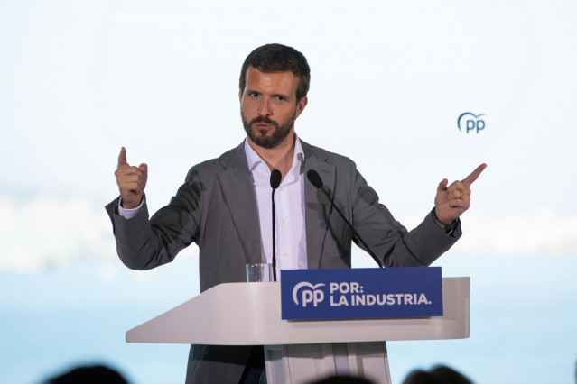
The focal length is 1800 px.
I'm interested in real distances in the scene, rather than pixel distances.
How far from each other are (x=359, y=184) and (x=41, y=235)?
326 cm

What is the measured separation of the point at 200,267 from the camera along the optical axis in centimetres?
645

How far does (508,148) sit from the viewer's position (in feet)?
34.8

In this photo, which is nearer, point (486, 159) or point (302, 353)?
point (302, 353)

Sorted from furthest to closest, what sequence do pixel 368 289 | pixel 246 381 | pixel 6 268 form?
pixel 6 268 → pixel 246 381 → pixel 368 289

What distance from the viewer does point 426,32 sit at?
10539mm

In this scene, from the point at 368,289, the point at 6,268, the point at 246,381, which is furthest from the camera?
the point at 6,268

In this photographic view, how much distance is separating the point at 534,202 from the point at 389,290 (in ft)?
19.2

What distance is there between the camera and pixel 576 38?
1100 centimetres

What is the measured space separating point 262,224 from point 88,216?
351cm

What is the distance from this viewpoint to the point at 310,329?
190 inches

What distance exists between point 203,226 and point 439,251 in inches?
37.6

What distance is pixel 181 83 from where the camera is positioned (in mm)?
9922

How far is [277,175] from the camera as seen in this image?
5.93 m

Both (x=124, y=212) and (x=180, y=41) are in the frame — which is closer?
(x=124, y=212)

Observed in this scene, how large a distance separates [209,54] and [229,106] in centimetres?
32

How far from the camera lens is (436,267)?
5.04 meters

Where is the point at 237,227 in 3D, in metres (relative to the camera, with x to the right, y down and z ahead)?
(-0.18, 0.13, 6.33)

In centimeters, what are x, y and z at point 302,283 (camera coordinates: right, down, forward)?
(4, 24, 479)

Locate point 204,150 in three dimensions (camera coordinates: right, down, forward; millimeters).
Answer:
(-460, -230, 9859)

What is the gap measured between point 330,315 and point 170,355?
5.17 m

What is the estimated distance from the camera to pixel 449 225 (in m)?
5.95
